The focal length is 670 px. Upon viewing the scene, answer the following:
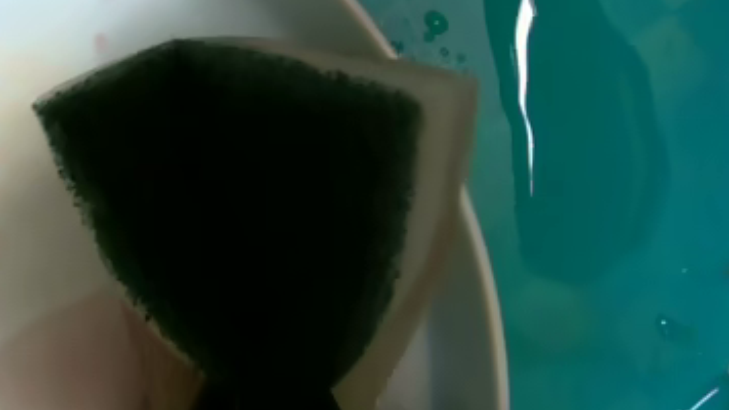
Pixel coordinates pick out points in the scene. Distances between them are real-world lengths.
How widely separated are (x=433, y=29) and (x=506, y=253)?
39mm

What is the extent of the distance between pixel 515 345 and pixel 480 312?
0.045 ft

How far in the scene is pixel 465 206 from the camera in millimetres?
110

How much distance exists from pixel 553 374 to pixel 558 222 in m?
0.026

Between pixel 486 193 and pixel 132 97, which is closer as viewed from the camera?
pixel 132 97

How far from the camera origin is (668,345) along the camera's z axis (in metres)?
0.122

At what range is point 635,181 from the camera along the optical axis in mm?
119

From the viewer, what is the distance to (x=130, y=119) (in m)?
0.090

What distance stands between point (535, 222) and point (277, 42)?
53mm

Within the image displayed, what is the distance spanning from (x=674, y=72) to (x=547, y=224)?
0.033m

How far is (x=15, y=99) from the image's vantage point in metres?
0.103

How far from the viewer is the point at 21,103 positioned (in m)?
0.103

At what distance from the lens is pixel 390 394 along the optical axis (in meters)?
0.115

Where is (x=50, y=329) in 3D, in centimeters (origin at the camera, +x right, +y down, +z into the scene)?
(-5.3, 2.1, 10.8)

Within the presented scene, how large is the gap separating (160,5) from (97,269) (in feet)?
0.149

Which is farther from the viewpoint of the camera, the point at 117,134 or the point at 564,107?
the point at 564,107

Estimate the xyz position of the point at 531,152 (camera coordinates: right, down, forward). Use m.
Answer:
(0.027, -0.009, 0.116)

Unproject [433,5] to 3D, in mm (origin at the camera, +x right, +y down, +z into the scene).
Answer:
(11, -33, 112)

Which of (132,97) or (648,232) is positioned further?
(648,232)

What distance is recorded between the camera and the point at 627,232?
12.0 centimetres

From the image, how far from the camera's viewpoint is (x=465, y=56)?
4.46 inches
